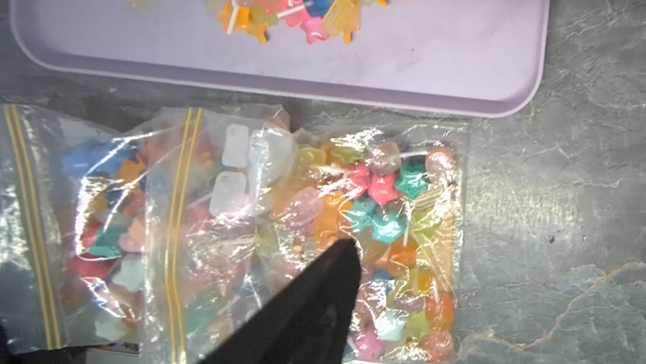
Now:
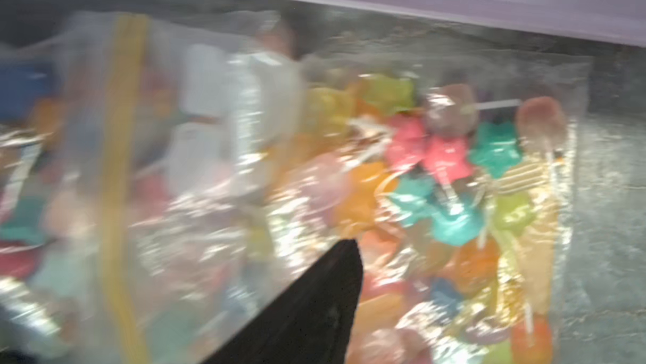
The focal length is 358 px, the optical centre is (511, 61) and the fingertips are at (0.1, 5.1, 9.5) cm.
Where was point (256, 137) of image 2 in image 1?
[266, 178]
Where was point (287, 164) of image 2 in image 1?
[284, 194]
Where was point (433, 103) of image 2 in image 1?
[374, 154]
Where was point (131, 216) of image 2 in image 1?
[186, 231]
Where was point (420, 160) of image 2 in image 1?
[365, 189]
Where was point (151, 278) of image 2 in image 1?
[194, 272]
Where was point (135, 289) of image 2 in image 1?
[183, 280]
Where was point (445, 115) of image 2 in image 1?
[381, 161]
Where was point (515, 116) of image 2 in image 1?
[423, 160]
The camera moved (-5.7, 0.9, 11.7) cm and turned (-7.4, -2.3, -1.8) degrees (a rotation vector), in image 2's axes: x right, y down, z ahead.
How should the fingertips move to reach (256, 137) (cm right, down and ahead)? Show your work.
Same point in image 1: (266, 178)
Lens distortion: small
Corrected for the turn = (266, 178) rotated by (7.4, 2.3, 1.8) degrees = (291, 119)
Parallax in x = 291 - 256 = 35 px
Pixels from centre = 291 - 511 = -220 px
Depth = (focal length * move right - pixels from centre * move ahead) / parallax = (358 * (-5.7) - (-220) * 11.7) / 35 = (-2040.6 - (-2574)) / 35 = 533.4 / 35 = 15.2 cm
Right of the camera ≈ -10.9 cm
Down from the camera ≈ 3.0 cm
From the fingertips = (right, down, depth) - fingertips = (-10.9, 3.0, 15.2) - (0.1, 5.1, 9.5) = (-11.0, -2.1, 5.7) cm
Between the fingers? no
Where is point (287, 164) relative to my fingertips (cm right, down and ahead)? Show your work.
Same point in image 1: (284, 194)
Lens distortion: small, but non-square pixels can throw off triangulation
Depth ≈ 14.7 cm
Right of the camera ≈ -9.2 cm
Down from the camera ≈ 4.0 cm
From the fingertips = (right, down, depth) - fingertips = (-9.2, 4.0, 14.7) - (0.1, 5.1, 9.5) = (-9.3, -1.1, 5.2) cm
Between the fingers? no
